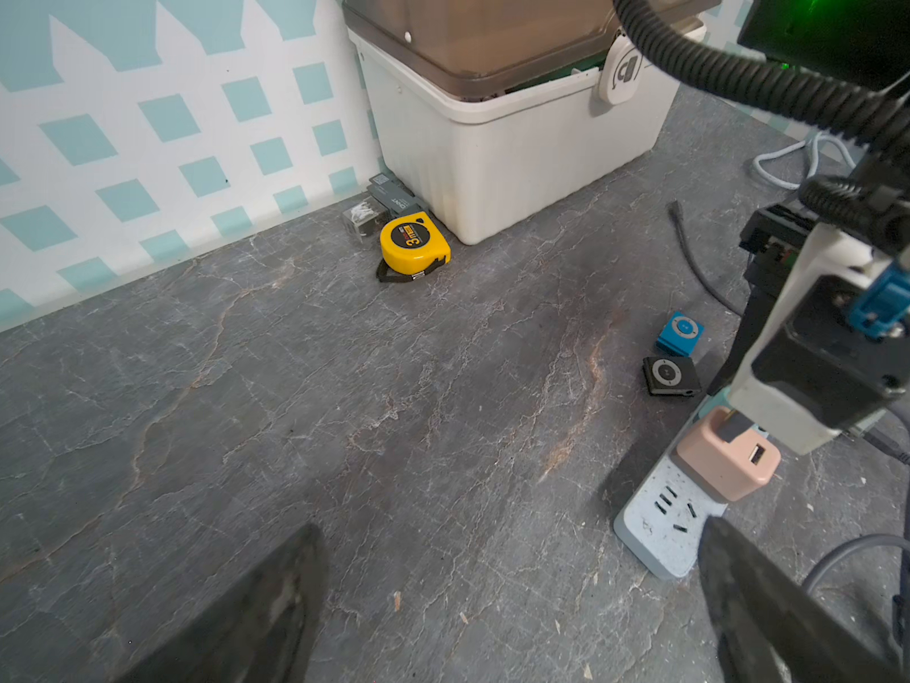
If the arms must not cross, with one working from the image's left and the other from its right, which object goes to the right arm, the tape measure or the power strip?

The power strip.

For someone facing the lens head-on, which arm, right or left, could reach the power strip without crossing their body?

Left.

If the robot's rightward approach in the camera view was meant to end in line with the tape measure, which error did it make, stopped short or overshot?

Overshot.

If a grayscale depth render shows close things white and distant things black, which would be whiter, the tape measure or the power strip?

The power strip.

